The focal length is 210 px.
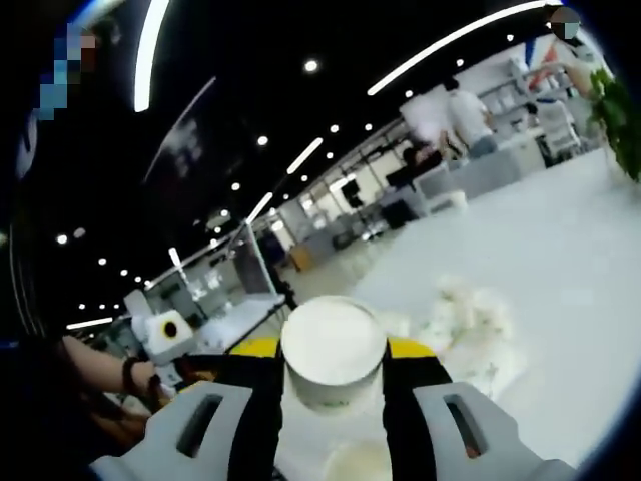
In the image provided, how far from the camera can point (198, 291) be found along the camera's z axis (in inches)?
187.74

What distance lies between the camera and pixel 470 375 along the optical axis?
0.544 ft

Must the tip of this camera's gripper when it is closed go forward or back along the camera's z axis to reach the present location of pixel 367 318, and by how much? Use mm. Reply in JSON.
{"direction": "back", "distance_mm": 23}

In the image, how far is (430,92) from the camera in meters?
3.50

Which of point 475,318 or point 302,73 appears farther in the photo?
point 302,73

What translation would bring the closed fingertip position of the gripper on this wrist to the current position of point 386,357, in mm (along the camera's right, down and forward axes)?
(15, 0, -37)

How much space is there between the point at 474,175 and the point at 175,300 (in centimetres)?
635.6

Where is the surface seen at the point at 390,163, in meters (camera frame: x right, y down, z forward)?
(1.503, -2.072, 5.099)

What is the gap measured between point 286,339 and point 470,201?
1097 mm

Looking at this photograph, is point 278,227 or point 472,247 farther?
point 278,227

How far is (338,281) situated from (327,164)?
3.20 metres

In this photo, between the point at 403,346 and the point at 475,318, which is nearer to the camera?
the point at 403,346

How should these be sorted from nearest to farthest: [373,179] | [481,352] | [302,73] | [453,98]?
[481,352]
[453,98]
[302,73]
[373,179]

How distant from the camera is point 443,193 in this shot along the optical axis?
1904mm

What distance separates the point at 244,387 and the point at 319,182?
18.298ft

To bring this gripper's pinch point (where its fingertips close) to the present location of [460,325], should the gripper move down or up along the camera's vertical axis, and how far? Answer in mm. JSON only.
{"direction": "down", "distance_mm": 77}

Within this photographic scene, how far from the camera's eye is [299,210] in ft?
18.01

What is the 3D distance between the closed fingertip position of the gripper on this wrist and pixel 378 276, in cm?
65.8

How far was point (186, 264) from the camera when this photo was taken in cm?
474.3

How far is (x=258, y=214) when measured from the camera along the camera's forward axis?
561.6 centimetres

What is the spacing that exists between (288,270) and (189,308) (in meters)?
3.03

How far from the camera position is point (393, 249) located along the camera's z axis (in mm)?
963

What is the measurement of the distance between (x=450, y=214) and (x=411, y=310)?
0.67 m

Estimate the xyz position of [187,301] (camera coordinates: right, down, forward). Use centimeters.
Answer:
(-384.8, 152.8, 458.5)

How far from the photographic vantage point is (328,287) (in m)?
3.68

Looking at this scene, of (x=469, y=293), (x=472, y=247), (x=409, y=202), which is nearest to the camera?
(x=469, y=293)

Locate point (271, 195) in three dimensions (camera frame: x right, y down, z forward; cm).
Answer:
(-160.8, -128.5, 544.6)
